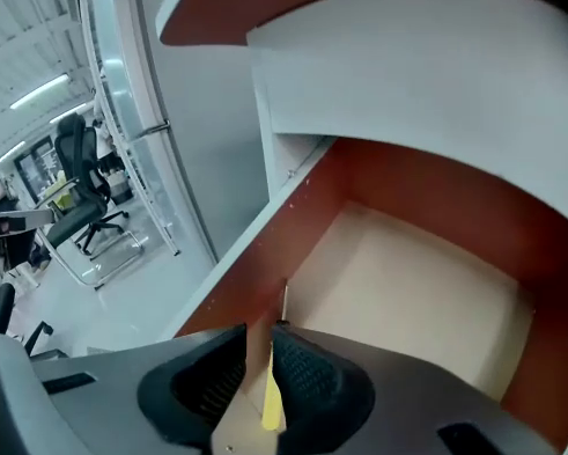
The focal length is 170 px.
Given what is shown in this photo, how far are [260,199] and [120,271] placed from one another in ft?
3.736

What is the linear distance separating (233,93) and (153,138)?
0.237 m

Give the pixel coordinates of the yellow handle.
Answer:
[272, 398]

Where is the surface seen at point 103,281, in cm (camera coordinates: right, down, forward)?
(-120.0, 34.9, 77.0)

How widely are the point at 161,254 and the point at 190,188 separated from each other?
0.882m

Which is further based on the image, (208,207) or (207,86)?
(208,207)

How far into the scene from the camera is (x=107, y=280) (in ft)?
2.624

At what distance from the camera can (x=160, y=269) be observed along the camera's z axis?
0.881 meters

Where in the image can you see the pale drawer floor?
(408, 285)

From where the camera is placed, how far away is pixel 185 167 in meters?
0.358

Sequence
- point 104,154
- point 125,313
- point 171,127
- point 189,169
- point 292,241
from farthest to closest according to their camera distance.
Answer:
point 104,154 → point 125,313 → point 189,169 → point 171,127 → point 292,241

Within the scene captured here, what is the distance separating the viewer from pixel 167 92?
0.263 metres

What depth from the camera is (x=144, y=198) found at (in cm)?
72.8

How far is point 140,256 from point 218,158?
1.081 metres

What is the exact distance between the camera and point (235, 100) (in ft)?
1.296

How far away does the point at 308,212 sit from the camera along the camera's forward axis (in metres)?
0.179

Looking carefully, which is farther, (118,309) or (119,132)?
(118,309)

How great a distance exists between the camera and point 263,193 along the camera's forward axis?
0.604m

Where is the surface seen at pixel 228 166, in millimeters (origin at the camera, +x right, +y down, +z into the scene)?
(-149, -171, 455)
